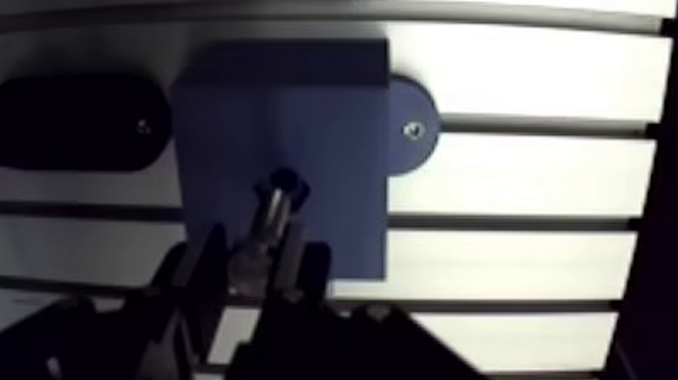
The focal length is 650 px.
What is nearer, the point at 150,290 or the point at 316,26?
the point at 150,290

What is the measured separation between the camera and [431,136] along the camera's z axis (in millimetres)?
279

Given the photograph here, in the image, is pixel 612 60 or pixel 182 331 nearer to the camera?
pixel 182 331

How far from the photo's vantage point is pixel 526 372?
1.154 ft

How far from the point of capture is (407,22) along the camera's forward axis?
0.267 meters

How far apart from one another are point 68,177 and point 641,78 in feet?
0.918

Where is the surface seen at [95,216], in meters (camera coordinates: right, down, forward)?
(-0.127, 0.014, 0.323)

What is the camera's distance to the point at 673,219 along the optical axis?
1370 mm

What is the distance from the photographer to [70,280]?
1.115 ft

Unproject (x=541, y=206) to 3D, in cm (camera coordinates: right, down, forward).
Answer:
(9.6, 0.8, 29.9)

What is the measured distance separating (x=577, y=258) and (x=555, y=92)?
0.293 ft

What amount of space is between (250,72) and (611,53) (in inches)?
6.18

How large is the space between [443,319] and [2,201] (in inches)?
9.85

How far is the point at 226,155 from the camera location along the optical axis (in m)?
0.221

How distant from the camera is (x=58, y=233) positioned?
327 millimetres

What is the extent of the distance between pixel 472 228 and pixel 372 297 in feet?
0.206

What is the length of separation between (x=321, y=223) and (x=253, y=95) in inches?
2.01

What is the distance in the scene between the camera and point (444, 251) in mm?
314

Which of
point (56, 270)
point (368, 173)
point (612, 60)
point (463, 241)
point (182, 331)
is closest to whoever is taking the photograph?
point (182, 331)

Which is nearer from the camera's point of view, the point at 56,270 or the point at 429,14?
the point at 429,14

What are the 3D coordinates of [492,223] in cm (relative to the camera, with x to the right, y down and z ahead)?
(7.5, 1.6, 31.1)

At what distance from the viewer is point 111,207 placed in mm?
323

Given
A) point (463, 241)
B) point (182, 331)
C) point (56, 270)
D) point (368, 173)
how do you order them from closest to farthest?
point (182, 331), point (368, 173), point (463, 241), point (56, 270)
